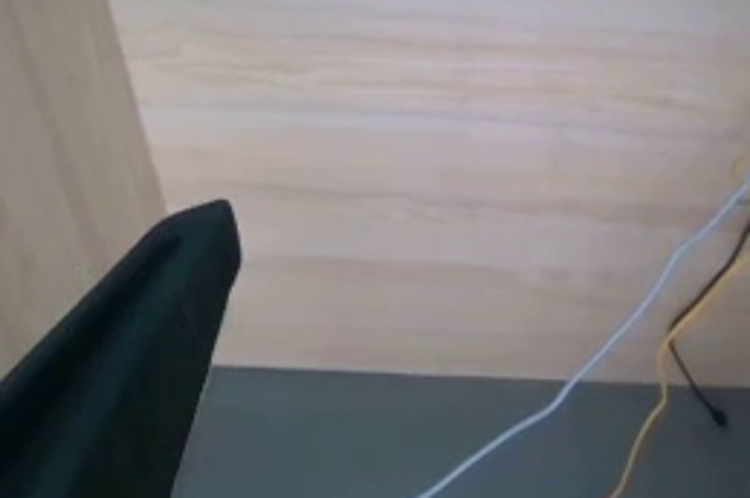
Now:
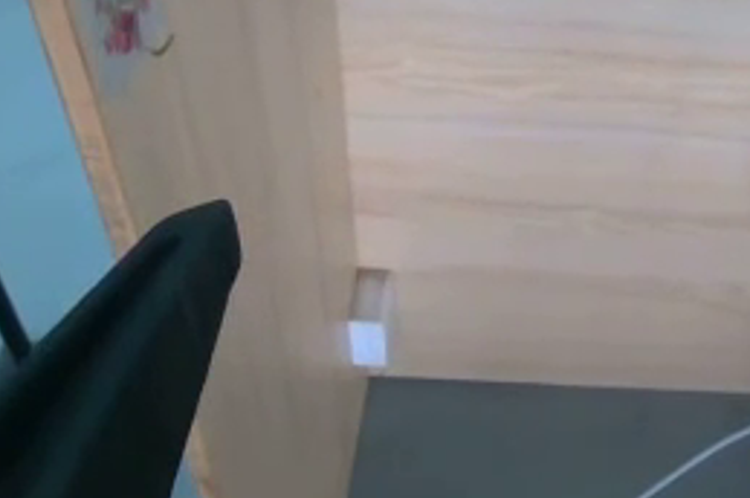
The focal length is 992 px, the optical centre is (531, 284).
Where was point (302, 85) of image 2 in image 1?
[30, 67]
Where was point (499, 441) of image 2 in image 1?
[332, 428]
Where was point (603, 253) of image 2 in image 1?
[419, 239]
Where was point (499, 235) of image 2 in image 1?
[312, 222]
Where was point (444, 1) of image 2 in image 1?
out of view
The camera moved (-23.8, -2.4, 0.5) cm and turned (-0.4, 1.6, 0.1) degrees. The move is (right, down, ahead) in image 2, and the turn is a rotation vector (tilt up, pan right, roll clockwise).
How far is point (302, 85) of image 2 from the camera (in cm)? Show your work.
Same point in image 1: (30, 67)
Lens distortion: small
Corrected for the turn = (30, 67) rotated by (0.4, -1.6, -0.1) degrees = (-6, 57)
Parallax in x = -6 - 302 = -308 px
Pixels from centre = -6 - 531 = -537 px
Depth = (focal length * move right - pixels from centre * move ahead) / parallax = (992 * (-23.8) - (-537) * 0.5) / (-308) = (-23609.6 - (-268.5)) / (-308) = -23341.1 / (-308) = 75.8 cm
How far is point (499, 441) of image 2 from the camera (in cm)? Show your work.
Same point in image 1: (332, 428)
Lens distortion: small
Corrected for the turn = (332, 428) rotated by (0.4, -1.6, -0.1) degrees = (303, 422)
Parallax in x = 303 - 499 = -196 px
Pixels from centre = 303 - 531 = -228 px
Depth = (focal length * move right - pixels from centre * move ahead) / parallax = (992 * (-23.8) - (-228) * 0.5) / (-196) = (-23609.6 - (-114)) / (-196) = -23495.6 / (-196) = 119.9 cm
